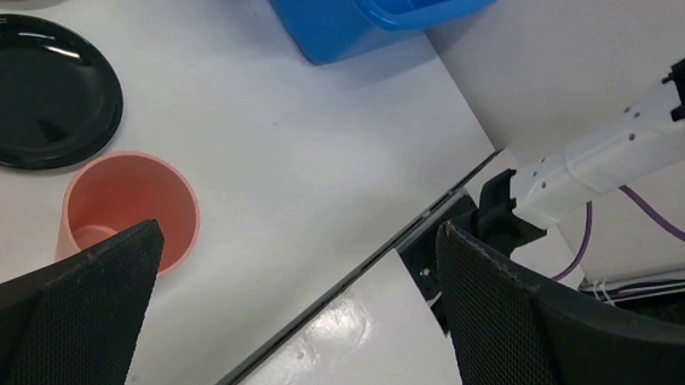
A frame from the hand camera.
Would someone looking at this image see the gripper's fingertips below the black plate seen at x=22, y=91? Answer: yep
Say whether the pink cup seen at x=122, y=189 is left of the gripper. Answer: yep
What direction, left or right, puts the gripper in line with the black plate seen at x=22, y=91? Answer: left
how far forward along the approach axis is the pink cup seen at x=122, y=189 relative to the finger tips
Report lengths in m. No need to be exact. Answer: 0.13
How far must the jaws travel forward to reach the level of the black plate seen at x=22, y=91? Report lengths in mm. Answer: 231
